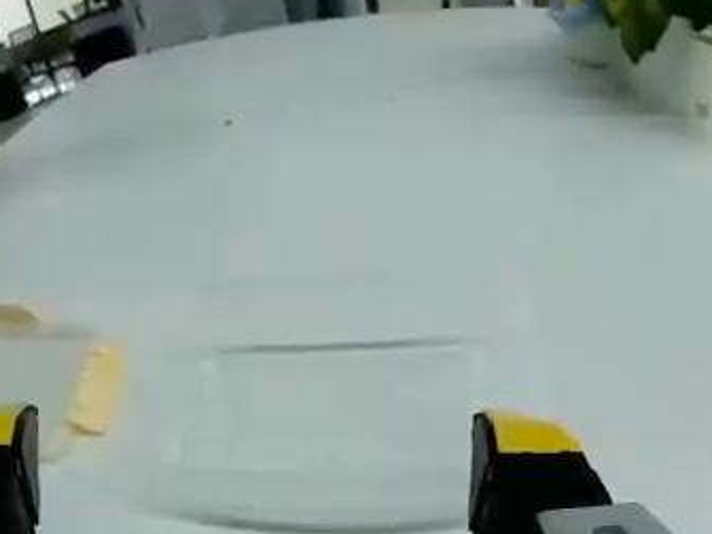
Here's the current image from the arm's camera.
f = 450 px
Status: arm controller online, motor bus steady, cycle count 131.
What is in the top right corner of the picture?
Potted plants

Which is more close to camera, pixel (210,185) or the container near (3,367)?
the container near (3,367)

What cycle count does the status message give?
The cycle count given is 131.

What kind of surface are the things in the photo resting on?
They are resting on a plain white tabletop.

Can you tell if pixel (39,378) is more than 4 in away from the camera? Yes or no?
yes

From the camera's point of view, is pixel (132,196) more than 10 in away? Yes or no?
yes

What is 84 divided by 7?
12

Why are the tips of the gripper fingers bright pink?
They aren't pink; the gripper fingers are black and yellow.

